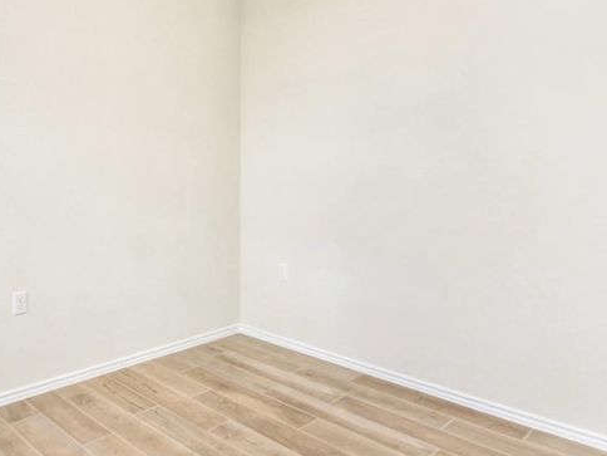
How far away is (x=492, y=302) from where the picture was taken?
2.81 meters

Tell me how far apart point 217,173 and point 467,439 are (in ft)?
7.01

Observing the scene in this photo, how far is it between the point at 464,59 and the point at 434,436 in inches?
69.3

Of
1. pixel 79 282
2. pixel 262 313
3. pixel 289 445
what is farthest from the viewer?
pixel 262 313

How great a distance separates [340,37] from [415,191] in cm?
103

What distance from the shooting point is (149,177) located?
3284 millimetres

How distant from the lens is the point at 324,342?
11.5 feet

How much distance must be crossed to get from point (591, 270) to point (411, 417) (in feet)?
3.42

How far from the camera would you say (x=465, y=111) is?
9.16ft

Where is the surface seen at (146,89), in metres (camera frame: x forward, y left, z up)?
(3.19, 0.95, 0.83)

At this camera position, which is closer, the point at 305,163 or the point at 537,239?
the point at 537,239

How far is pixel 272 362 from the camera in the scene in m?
3.44

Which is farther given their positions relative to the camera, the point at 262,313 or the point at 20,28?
the point at 262,313

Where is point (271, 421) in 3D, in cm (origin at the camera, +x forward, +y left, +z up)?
(269, 16, -89)

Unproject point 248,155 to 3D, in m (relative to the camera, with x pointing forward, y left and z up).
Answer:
(3.82, 0.39, 0.51)

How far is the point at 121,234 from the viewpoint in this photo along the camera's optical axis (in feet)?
10.4

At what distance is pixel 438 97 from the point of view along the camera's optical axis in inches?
113

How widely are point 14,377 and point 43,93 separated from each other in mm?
1449

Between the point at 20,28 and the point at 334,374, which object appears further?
the point at 334,374

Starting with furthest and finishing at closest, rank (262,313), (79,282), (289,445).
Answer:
(262,313) → (79,282) → (289,445)

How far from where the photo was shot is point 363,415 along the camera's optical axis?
9.17 ft

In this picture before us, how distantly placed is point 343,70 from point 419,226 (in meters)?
1.02

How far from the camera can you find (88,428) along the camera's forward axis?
99.3 inches
